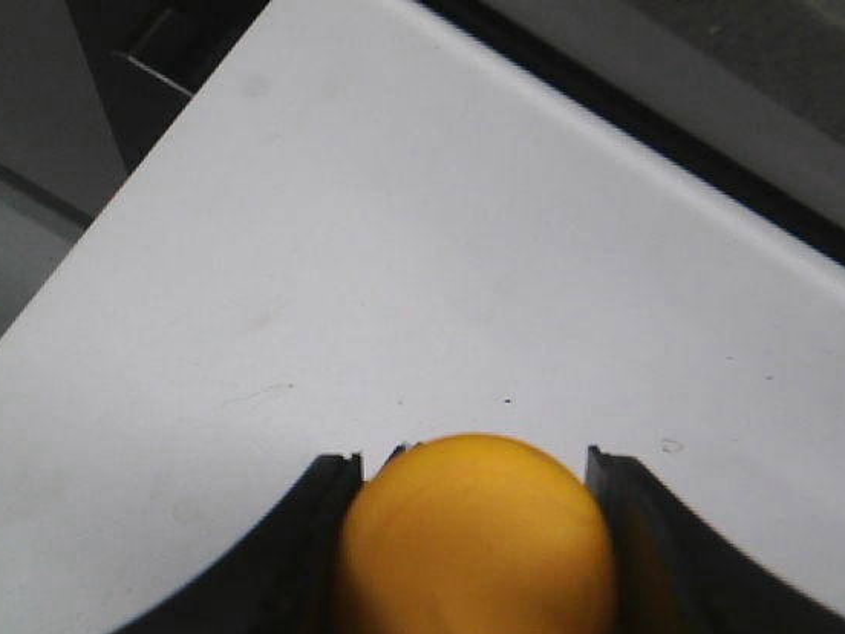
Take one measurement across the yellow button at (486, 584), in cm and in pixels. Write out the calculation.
Real size: about 3.8 cm
Edge pixels: (334, 584), (614, 584)
Size in the image = 614 - 334 = 280 px
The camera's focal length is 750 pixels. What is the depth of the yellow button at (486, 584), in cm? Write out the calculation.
Distance from the camera = focal length * real size / size in the image = 750 * 3.8 / 280 = 10.2 cm
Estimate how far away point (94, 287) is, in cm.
26.0
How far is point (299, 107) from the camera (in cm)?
29.9
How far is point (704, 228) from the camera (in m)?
0.330
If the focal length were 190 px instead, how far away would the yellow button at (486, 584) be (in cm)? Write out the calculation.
Distance from the camera = focal length * real size / size in the image = 190 * 3.8 / 280 = 2.6 cm
